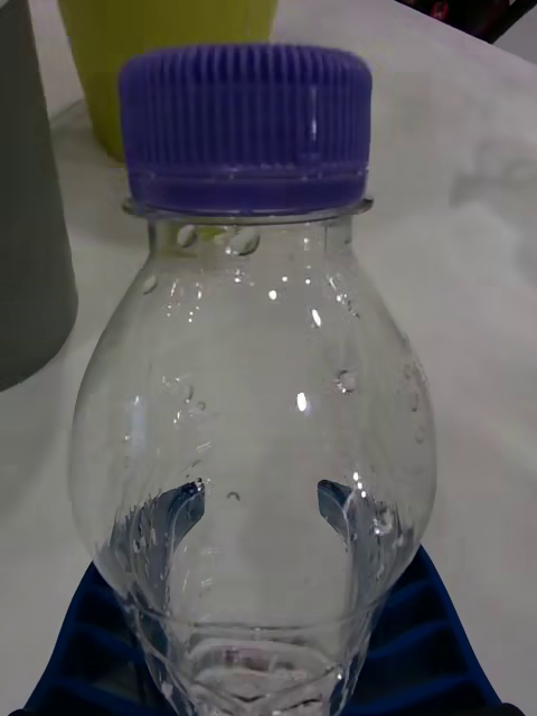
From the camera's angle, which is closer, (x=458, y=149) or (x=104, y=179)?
(x=104, y=179)

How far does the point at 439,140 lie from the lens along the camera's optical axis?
0.55 metres

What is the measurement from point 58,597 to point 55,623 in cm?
1.3

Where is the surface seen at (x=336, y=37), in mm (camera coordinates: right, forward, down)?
(99, 626, -464)

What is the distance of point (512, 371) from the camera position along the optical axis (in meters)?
0.40

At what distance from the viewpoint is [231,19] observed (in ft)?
1.05

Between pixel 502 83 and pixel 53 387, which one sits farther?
pixel 502 83

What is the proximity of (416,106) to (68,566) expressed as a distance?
0.65m

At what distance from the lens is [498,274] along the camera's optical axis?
1.493ft

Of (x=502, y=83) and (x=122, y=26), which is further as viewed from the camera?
(x=502, y=83)

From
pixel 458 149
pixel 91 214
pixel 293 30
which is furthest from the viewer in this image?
pixel 293 30

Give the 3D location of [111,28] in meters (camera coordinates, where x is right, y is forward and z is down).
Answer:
(-0.112, 0.314, -0.239)

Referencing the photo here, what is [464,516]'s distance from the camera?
1.076ft

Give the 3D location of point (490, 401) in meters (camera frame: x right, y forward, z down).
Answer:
(0.194, 0.379, 0.035)

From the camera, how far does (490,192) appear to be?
51.8cm

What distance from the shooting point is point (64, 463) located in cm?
30.0

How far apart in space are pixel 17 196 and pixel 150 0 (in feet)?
0.61

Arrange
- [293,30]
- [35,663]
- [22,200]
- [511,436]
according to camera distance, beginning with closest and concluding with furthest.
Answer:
[22,200] < [35,663] < [511,436] < [293,30]

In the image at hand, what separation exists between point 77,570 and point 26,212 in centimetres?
21.1

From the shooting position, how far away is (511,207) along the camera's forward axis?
512mm

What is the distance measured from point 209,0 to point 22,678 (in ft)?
1.44

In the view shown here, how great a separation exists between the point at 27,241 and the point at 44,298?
5.2cm

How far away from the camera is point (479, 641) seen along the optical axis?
29.0 cm
